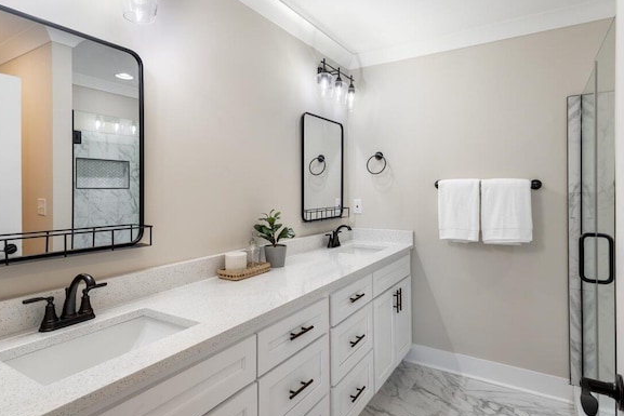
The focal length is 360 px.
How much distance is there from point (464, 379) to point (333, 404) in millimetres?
1318

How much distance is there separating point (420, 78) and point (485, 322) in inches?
71.0

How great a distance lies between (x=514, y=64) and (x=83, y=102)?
96.8 inches

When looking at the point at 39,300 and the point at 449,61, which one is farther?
the point at 449,61

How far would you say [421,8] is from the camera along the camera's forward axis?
2192 mm

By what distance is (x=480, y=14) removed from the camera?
2.28m

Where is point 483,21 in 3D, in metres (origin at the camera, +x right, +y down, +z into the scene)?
(1.12, -1.22, 2.37)

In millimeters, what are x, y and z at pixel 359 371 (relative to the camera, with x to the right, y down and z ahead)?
(246, 845, 1871)

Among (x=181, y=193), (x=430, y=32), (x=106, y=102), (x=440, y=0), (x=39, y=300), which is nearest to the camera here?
(x=39, y=300)

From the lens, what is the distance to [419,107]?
2.70 metres

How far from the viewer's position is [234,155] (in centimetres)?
189

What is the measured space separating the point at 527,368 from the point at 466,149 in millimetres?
1504

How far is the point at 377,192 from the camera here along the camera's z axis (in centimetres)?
288

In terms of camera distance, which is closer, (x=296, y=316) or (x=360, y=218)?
(x=296, y=316)

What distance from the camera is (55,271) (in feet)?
3.93

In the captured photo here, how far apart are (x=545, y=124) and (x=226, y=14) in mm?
2004

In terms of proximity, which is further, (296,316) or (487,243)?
(487,243)

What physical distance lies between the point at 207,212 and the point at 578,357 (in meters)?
2.28

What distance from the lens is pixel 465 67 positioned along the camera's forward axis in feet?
8.31

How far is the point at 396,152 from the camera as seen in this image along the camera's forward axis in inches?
110

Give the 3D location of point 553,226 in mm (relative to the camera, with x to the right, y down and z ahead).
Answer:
(1513, 115, 2272)

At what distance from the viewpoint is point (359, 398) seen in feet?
6.09

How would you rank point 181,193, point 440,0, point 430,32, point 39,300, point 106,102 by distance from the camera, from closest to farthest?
point 39,300 → point 106,102 → point 181,193 → point 440,0 → point 430,32
